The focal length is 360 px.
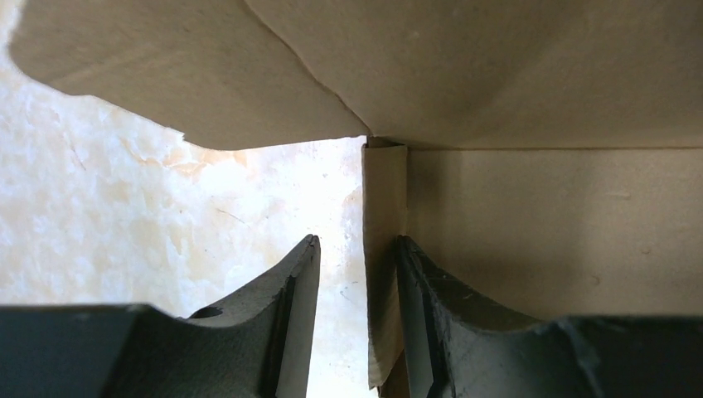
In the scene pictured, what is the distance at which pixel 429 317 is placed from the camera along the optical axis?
0.255ft

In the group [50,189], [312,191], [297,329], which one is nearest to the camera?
[297,329]

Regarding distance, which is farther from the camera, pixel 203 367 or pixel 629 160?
pixel 629 160

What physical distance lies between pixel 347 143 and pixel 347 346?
4.26 inches

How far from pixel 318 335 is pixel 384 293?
0.230 feet

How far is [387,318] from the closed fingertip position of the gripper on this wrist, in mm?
35

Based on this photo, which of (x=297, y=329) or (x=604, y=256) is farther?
(x=604, y=256)

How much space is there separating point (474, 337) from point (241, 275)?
0.18 m

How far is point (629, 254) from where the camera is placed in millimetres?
140

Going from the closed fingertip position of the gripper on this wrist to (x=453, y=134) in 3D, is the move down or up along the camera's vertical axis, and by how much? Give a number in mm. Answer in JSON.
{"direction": "up", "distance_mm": 42}

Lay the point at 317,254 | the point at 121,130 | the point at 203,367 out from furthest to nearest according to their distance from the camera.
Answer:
the point at 121,130 → the point at 317,254 → the point at 203,367

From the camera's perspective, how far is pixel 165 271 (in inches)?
9.17

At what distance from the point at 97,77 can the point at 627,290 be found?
0.19 metres

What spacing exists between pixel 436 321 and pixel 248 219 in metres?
0.15

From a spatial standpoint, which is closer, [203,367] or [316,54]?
[203,367]

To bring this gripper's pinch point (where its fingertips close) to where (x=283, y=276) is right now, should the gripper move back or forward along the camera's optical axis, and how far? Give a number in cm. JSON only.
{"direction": "back", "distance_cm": 5.2}

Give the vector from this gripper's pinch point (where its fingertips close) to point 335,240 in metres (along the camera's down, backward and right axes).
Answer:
(0.002, -0.037, -0.011)

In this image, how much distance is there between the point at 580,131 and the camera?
117mm

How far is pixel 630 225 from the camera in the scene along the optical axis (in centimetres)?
13.8

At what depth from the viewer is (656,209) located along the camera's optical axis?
0.13 meters

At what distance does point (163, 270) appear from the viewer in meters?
0.23

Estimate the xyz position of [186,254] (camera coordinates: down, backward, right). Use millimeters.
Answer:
(35, -224, -108)

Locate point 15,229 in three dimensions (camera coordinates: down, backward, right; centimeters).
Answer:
(2.4, -28.5, -27.5)

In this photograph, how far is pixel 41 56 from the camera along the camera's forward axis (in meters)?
0.06

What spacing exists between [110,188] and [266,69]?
0.733 feet

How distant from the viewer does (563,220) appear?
14.6 cm

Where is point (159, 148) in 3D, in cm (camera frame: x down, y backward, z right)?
(-3.1, -21.8, -12.1)
